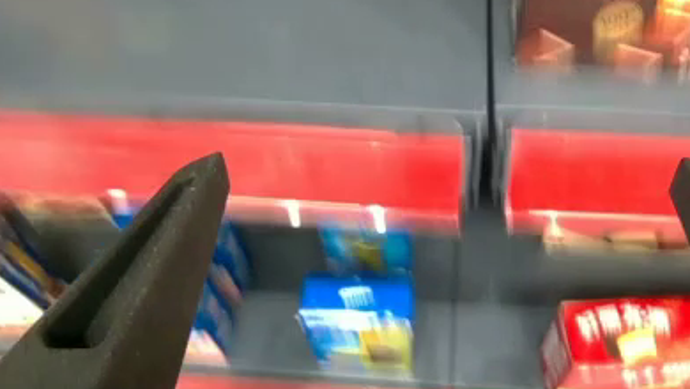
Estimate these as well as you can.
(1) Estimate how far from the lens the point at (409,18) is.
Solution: 10.5 in
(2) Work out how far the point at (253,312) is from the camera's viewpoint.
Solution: 24.3 in
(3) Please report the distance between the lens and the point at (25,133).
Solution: 10.6 in
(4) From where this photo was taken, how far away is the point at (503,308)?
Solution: 23.2 in
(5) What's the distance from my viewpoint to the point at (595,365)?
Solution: 17.8 in
